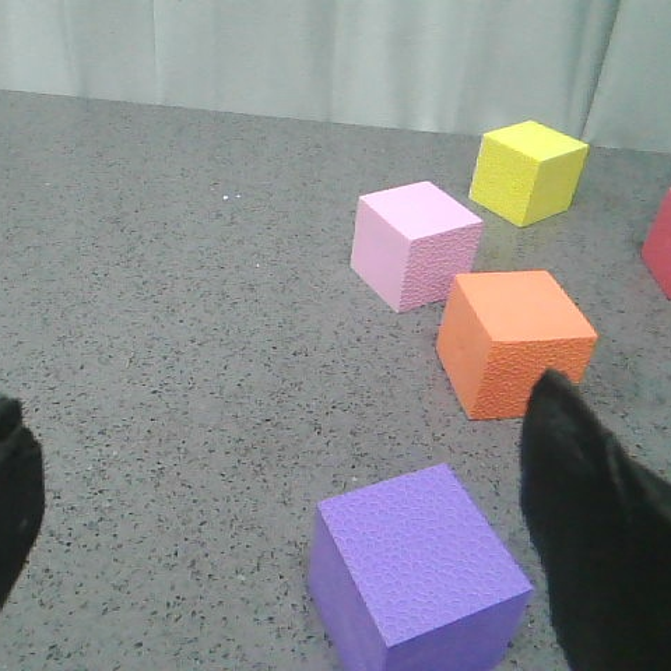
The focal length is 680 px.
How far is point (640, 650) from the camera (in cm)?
7.5
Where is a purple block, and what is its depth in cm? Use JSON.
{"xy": [415, 583], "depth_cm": 24.6}
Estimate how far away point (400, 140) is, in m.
0.701
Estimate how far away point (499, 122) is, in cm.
71.1
